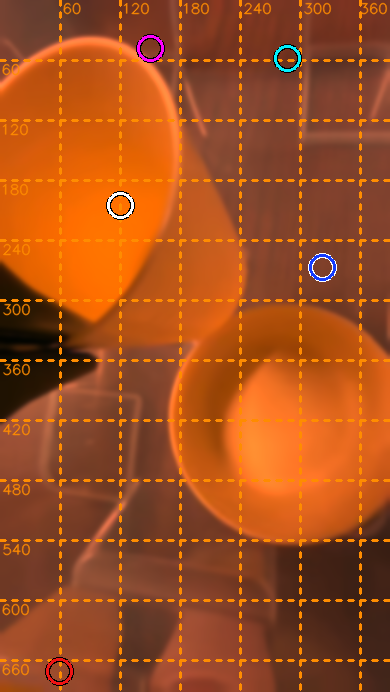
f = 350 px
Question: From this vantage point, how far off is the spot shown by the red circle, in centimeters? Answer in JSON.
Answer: {"answer_cm": 24.3}

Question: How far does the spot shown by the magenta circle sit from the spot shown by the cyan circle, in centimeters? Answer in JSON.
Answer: {"answer_cm": 11.5}

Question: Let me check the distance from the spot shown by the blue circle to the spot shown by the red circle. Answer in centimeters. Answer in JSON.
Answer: {"answer_cm": 33.9}

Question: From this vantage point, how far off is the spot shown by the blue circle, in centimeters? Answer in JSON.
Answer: {"answer_cm": 25.1}

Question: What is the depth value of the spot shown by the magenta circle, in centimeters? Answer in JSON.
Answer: {"answer_cm": 29.3}

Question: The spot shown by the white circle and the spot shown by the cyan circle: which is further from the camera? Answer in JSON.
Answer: {"answer": "spot shown by the cyan circle"}

